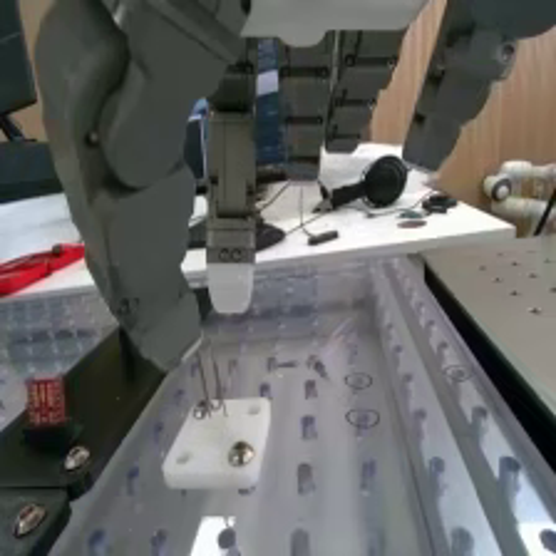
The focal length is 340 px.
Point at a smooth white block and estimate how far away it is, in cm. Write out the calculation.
Location: (214, 450)
Opposite edges: (174, 443), (266, 443)
Apparent size = 266 - 174 = 92 px
Actual size ≈ 4.0 cm
Distance from the camera = focal length · actual size / apparent size = 340 · 4.0 / 92 = 14.8 cm
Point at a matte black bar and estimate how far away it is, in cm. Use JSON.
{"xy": [93, 403], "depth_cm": 18.2}
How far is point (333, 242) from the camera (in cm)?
68.3
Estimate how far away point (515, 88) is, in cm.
219.8
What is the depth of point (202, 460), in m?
0.135
